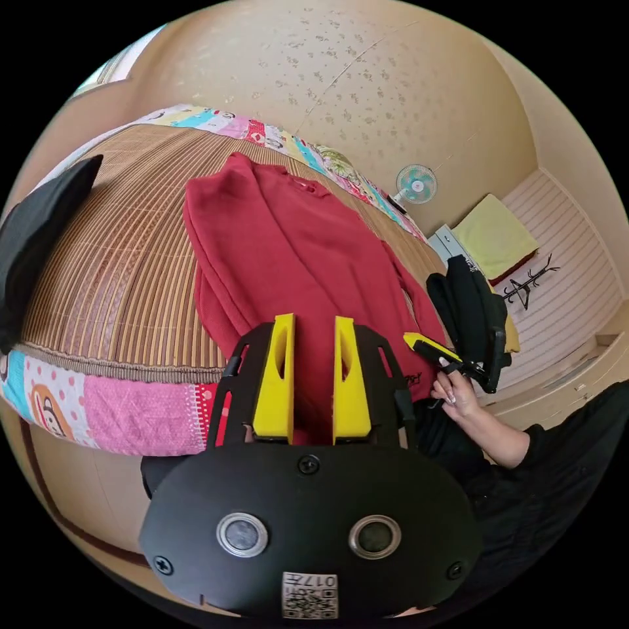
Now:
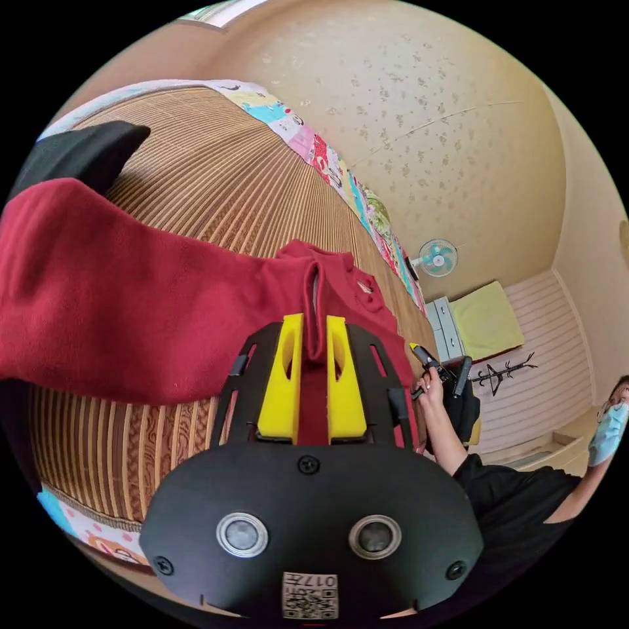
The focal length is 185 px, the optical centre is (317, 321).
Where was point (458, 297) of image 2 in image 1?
[459, 222]
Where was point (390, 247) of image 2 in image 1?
[359, 186]
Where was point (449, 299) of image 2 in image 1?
[450, 226]
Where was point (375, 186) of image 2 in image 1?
[326, 140]
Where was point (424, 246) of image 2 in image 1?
[398, 177]
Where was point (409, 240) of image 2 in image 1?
[383, 178]
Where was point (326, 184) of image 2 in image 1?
[263, 148]
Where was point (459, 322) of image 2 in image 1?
[467, 245]
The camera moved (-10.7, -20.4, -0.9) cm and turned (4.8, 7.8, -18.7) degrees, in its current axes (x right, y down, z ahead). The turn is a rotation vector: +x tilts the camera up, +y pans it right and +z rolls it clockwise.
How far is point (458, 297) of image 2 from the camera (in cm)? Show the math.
Same point in image 1: (459, 222)
Lens distortion: too large to triangulate
Estimated depth ≈ 246.6 cm
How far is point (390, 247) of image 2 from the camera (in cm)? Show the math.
Same point in image 1: (359, 186)
Lens distortion: too large to triangulate
Estimated depth ≈ 121.7 cm
